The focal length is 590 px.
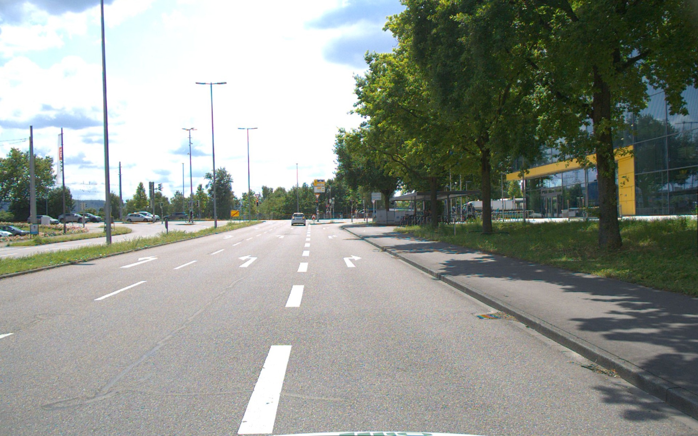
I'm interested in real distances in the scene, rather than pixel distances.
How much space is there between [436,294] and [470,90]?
680 cm

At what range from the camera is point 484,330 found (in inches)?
312

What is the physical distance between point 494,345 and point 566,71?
10747 mm

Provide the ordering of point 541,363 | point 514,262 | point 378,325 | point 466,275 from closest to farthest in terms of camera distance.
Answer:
point 541,363, point 378,325, point 466,275, point 514,262

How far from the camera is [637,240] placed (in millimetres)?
18964

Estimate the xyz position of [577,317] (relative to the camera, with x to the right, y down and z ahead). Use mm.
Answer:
(3068, 1355, 8069)

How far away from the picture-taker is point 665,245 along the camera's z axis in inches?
675

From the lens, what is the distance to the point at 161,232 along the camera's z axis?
36.2 meters

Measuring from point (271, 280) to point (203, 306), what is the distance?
405 cm

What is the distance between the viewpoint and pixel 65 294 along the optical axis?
11750 millimetres

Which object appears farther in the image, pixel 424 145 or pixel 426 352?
pixel 424 145

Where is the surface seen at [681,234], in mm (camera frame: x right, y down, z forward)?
(10201, 594, 18330)

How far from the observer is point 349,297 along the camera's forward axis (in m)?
11.2

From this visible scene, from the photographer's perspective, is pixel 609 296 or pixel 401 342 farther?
pixel 609 296

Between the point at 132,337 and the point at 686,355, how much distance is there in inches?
256

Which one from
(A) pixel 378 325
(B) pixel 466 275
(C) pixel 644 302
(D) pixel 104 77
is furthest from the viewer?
(D) pixel 104 77

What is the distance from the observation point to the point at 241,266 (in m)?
17.9

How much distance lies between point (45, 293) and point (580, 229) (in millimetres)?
20335

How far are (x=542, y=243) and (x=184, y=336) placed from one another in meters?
15.8

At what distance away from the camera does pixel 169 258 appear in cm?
2125

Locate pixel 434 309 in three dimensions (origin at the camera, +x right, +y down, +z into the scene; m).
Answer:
(1.32, 1.51, 9.73)

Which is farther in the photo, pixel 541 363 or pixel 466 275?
pixel 466 275

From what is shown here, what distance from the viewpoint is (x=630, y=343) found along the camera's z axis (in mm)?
6425
